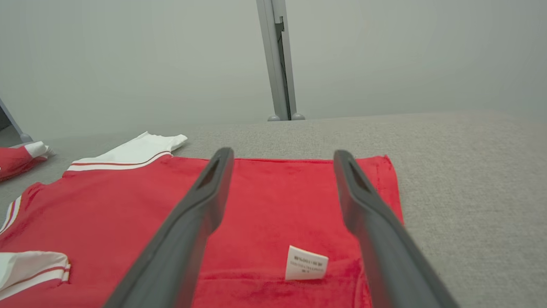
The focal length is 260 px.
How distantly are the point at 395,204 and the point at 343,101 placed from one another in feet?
1.653

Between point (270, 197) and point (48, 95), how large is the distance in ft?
3.188

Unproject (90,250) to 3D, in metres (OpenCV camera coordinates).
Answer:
(-0.171, 0.090, 0.246)

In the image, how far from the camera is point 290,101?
71.7 centimetres

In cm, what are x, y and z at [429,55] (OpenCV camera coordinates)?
(37.7, -23.8, 58.2)

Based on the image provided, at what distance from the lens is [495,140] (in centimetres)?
30.0

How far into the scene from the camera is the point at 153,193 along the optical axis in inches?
11.88

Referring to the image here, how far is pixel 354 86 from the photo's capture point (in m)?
0.657

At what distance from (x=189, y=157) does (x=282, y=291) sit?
0.239 m

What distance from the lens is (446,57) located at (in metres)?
0.577

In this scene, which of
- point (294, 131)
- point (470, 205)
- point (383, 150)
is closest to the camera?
point (470, 205)

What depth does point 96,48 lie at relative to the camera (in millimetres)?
728

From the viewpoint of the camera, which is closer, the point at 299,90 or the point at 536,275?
the point at 536,275

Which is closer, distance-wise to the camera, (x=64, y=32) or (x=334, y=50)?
(x=334, y=50)

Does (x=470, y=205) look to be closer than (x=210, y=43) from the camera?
Yes

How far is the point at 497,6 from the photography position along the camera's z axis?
50.0 centimetres

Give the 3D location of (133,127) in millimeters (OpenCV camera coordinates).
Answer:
(-459, -90, 854)

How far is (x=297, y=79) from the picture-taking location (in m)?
0.677

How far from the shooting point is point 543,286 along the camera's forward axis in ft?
0.516

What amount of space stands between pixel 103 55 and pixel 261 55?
0.465 meters

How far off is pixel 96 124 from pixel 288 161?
846mm

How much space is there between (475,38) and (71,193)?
0.815 meters

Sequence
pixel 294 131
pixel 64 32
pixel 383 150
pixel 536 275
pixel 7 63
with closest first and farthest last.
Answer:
pixel 536 275 → pixel 383 150 → pixel 294 131 → pixel 64 32 → pixel 7 63
